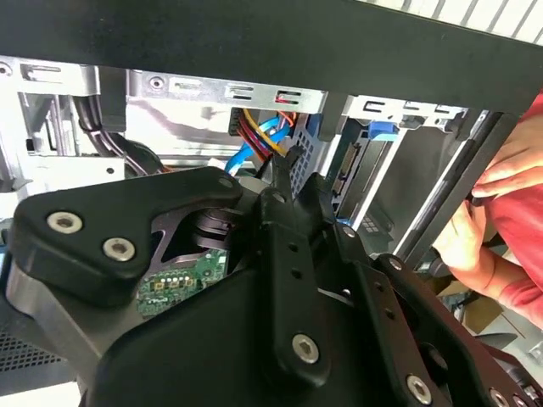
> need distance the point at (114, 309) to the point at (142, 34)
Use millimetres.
90 mm
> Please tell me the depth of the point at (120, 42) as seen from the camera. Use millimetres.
112 mm
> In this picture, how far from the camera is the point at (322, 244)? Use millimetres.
127 mm
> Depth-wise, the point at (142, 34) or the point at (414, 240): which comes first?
the point at (142, 34)
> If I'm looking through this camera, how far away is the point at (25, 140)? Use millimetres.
132 mm
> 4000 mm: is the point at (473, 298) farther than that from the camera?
no
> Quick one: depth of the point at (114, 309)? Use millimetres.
71 mm
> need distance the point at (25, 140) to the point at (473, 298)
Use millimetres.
3091 mm
